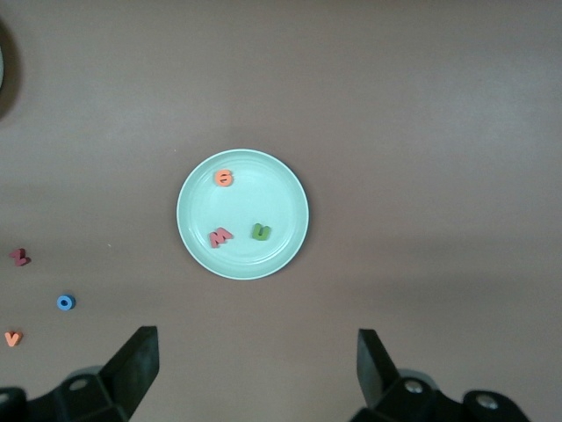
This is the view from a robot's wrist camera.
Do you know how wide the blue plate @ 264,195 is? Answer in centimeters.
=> ~19.8 cm.
